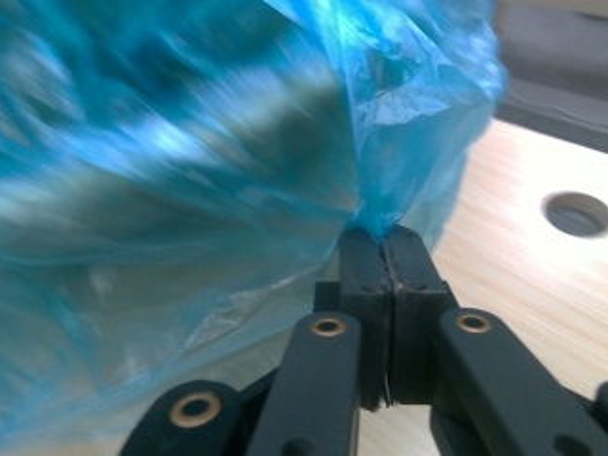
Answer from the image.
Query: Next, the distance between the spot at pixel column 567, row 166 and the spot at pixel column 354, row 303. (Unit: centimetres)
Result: Around 34.2 cm.
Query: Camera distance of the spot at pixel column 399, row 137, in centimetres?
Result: Its depth is about 9.5 cm.
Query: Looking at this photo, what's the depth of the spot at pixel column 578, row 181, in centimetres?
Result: Looks like 31.9 cm.
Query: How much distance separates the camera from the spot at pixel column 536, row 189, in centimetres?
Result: Its depth is about 32.0 cm.
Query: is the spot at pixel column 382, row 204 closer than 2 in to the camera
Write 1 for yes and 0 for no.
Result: 0
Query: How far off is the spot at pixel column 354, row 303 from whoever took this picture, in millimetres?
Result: I'd estimate 76 mm.
